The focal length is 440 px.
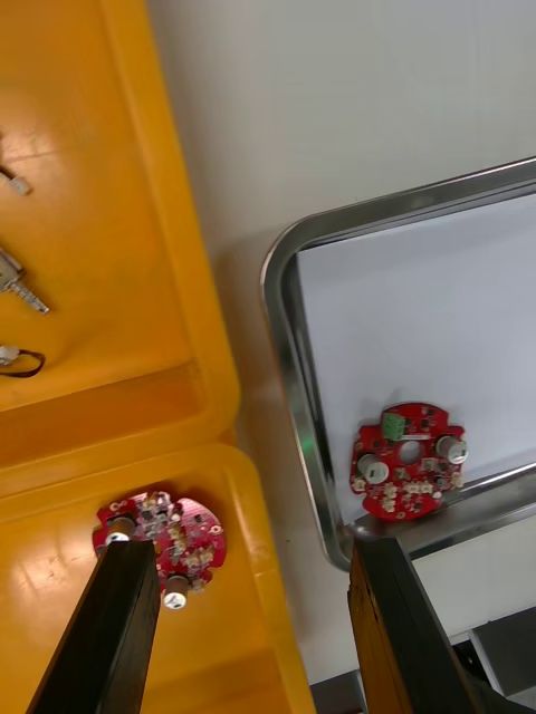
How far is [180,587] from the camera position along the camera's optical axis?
302 mm

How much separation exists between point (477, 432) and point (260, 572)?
195mm

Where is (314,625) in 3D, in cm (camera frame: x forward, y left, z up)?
(37.0, -4.8, -23.8)

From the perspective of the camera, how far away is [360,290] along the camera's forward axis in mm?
280

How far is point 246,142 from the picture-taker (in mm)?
245

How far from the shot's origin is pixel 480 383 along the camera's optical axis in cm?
32.0

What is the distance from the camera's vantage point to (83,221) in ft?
0.789

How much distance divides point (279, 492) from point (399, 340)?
138mm

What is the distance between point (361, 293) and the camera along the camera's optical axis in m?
0.281

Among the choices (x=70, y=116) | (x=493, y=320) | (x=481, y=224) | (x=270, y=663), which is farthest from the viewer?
(x=270, y=663)

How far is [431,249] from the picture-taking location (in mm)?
281

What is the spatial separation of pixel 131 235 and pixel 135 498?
0.167 m

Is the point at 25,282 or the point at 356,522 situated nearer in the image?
the point at 25,282

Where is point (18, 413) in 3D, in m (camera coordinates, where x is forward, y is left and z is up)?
(0.259, 0.142, -0.040)

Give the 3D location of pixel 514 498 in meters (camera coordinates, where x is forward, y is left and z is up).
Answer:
(0.334, -0.197, -0.117)

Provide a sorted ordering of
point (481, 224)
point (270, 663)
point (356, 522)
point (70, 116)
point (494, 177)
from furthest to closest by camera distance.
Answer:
point (270, 663) → point (356, 522) → point (481, 224) → point (494, 177) → point (70, 116)

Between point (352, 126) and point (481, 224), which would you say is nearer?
point (352, 126)

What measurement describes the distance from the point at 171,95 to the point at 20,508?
22.6 cm

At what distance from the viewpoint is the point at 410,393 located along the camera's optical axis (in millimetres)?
311

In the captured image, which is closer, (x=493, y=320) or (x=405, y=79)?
(x=405, y=79)

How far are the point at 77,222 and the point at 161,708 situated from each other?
39.1 centimetres

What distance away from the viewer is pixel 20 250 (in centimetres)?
23.9

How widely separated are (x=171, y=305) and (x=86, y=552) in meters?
0.186
